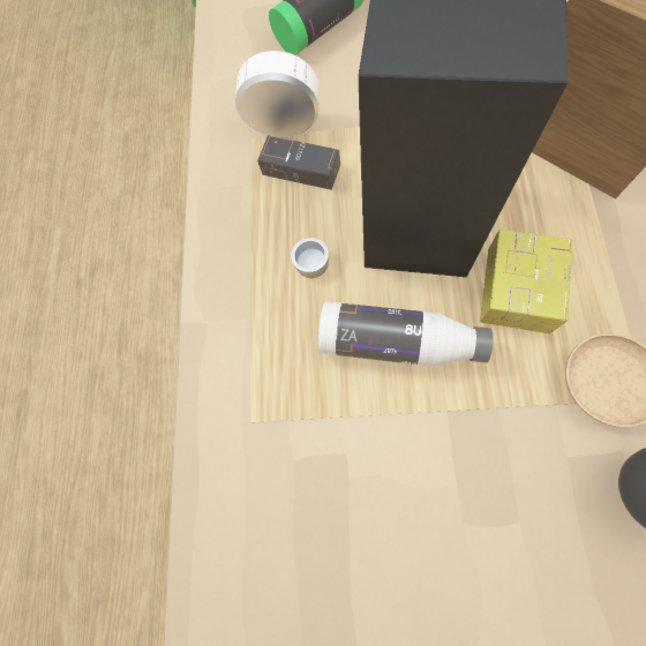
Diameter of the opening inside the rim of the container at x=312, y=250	29 millimeters
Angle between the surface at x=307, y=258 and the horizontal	1 deg
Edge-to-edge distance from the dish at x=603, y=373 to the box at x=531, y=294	21 millimeters
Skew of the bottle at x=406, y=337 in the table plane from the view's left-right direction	8 deg
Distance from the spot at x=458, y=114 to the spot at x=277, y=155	259 millimeters
